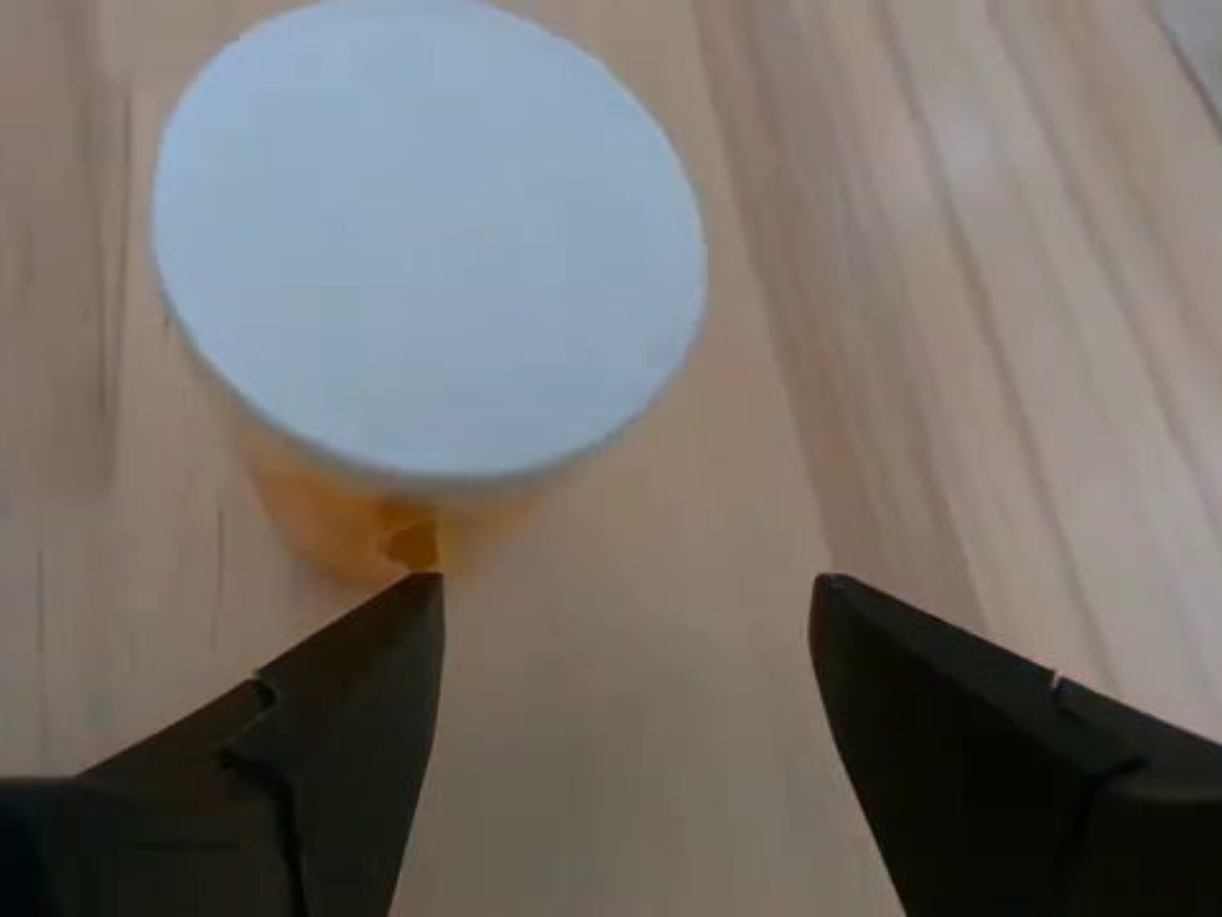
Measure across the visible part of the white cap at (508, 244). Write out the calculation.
Real size ≈ 4.3 cm
Edges: (156, 244), (703, 244)
Size in the image = 703 − 156 = 547 px
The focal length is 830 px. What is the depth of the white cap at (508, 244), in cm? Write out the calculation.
Depth = focal length × real size / size in the image = 830 × 4.3 / 547 = 6.5 cm
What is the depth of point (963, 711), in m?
0.073
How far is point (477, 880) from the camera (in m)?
0.113
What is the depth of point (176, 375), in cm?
12.4
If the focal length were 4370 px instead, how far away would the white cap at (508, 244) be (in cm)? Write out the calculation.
Depth = focal length × real size / size in the image = 4370 × 4.3 / 547 = 34.4 cm
